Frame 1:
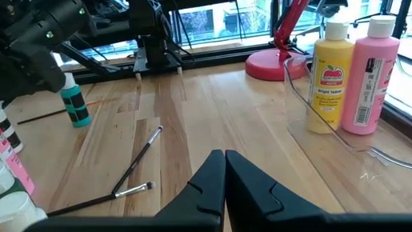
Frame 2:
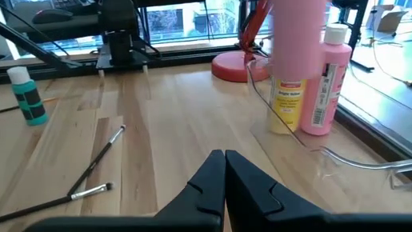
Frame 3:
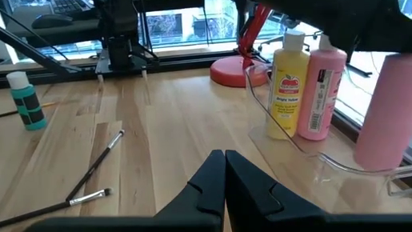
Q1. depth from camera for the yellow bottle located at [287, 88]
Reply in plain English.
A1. The yellow bottle located at [287, 88] lies at roughly 374 mm from the camera.

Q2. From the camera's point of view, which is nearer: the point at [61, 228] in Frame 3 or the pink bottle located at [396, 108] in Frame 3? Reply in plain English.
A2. Of the point at [61, 228] in Frame 3 and the pink bottle located at [396, 108] in Frame 3, nearest the camera position is the point at [61, 228] in Frame 3.

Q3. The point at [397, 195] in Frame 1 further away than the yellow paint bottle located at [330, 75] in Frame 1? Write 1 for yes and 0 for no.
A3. 0

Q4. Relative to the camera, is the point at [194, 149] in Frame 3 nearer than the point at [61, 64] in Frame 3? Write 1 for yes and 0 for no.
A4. 1

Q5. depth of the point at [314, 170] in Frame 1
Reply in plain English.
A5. In camera coordinates, the point at [314, 170] in Frame 1 has a depth of 339 mm.

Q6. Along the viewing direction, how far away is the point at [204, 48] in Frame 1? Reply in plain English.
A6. Seen from the camera, the point at [204, 48] in Frame 1 lies at a depth of 776 mm.

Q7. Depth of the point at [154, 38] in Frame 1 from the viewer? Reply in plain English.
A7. In camera coordinates, the point at [154, 38] in Frame 1 has a depth of 650 mm.

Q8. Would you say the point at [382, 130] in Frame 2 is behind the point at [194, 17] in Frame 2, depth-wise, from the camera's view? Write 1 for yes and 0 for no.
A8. 0

